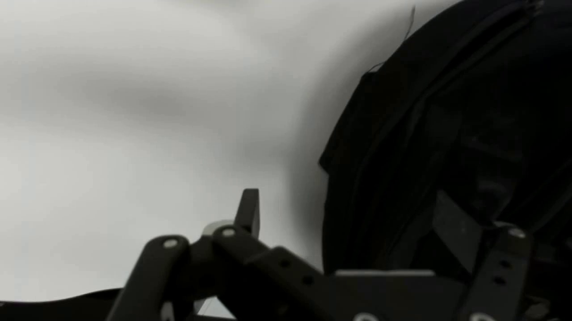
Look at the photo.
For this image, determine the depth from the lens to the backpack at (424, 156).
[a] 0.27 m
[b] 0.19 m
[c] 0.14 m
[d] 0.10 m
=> [b] 0.19 m
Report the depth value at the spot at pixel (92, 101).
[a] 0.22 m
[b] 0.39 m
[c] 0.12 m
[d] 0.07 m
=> [a] 0.22 m
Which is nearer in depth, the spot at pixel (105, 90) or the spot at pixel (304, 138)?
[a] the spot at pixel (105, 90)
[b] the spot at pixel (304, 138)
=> [a] the spot at pixel (105, 90)
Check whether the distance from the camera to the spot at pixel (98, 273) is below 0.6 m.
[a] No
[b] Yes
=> [b] Yes
